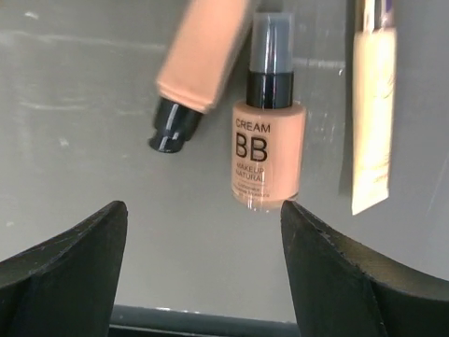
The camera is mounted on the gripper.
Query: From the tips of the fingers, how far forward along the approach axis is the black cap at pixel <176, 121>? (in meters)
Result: 0.053 meters
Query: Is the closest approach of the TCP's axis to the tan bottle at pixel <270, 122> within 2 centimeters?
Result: No
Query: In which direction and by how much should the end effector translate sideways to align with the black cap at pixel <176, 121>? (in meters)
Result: Left by 0.014 meters
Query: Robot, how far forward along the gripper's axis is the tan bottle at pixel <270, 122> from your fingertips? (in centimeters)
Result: 4.1 centimeters
